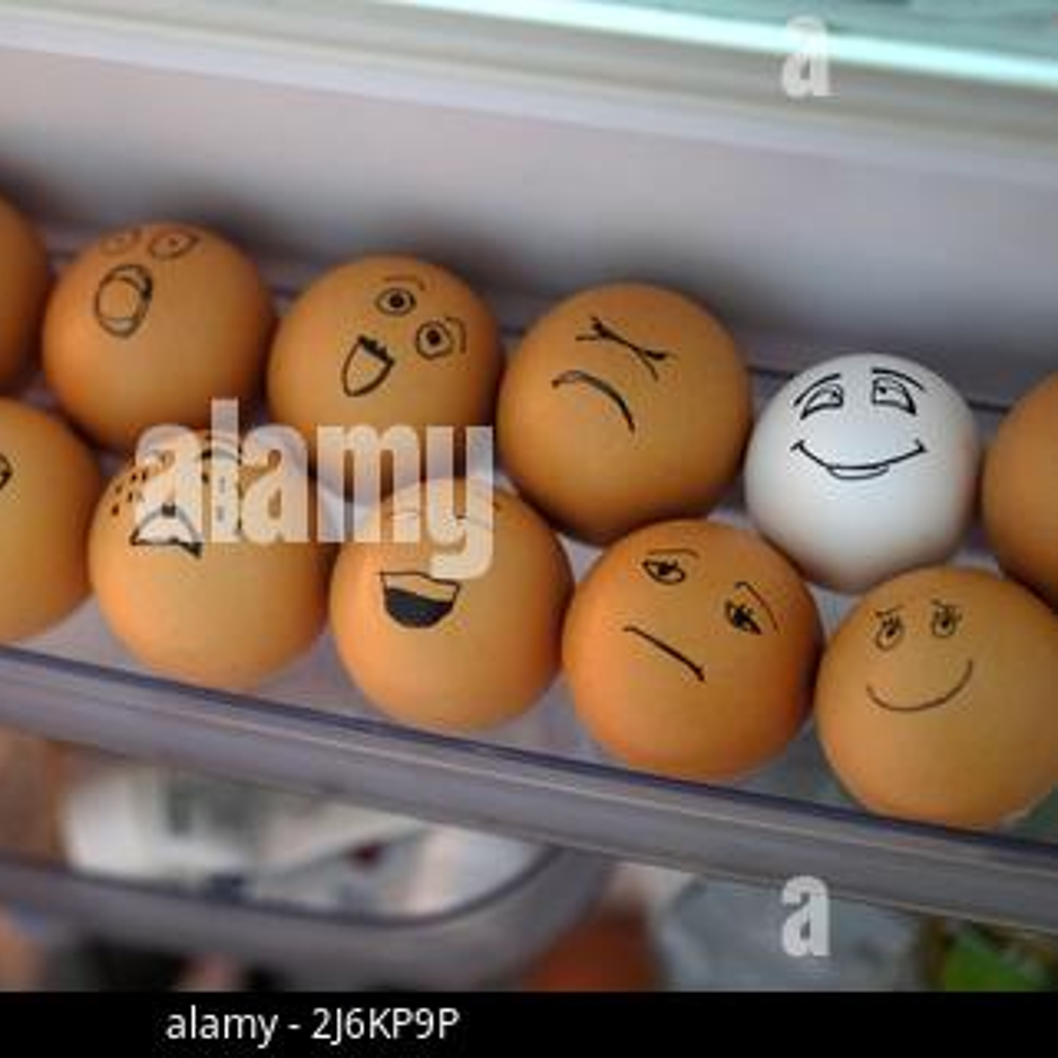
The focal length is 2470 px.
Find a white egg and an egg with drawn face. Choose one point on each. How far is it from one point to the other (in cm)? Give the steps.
White egg: at (864, 471), depth ≈ 43.8 cm
Egg with drawn face: at (692, 649), depth ≈ 42.8 cm
Gap in the image plane ≈ 4.5 cm
Depth gap = 43.8 − 42.8 = 1.0 cm
Distance = √(gap in the image plane² + depth gap²) = √(4.5² + 1.0²) = 4.6 cm
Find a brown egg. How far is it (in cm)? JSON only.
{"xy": [623, 411], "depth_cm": 44.7}
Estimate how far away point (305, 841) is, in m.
0.58
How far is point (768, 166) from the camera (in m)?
0.45
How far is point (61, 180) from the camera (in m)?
0.51
